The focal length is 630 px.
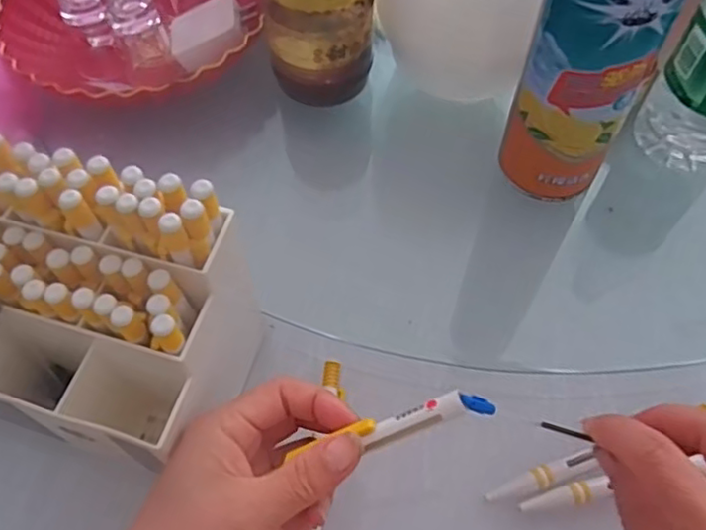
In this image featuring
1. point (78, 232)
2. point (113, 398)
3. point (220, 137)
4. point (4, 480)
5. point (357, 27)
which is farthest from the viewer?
point (220, 137)

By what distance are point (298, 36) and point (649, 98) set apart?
0.240m

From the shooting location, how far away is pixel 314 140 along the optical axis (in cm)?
53.1

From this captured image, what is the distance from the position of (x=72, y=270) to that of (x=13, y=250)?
3.4cm

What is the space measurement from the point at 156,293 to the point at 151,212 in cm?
3.5

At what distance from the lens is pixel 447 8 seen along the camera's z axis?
1.261 feet

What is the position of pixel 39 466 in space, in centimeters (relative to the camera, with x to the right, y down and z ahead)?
(-18.1, 11.5, 36.6)

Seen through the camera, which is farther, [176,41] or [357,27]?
[176,41]

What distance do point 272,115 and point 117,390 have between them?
0.908 feet

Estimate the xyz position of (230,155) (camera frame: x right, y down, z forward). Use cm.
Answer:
(-10.3, -9.2, 52.1)

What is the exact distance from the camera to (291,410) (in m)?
0.299

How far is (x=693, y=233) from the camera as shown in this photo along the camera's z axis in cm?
47.5

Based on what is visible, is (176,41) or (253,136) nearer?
(176,41)

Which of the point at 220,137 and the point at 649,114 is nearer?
the point at 649,114

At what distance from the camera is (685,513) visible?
0.235m

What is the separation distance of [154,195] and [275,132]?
269 millimetres

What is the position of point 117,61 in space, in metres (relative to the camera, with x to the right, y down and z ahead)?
(-0.191, -0.164, 0.491)

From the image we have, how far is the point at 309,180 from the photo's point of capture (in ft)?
1.809

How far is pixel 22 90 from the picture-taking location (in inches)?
16.51

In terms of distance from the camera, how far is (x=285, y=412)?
0.987 feet

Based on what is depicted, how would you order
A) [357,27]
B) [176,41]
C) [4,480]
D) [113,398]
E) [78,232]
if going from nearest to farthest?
[78,232] < [113,398] < [4,480] < [357,27] < [176,41]

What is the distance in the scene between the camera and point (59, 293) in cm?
27.0

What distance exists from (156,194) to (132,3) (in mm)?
245
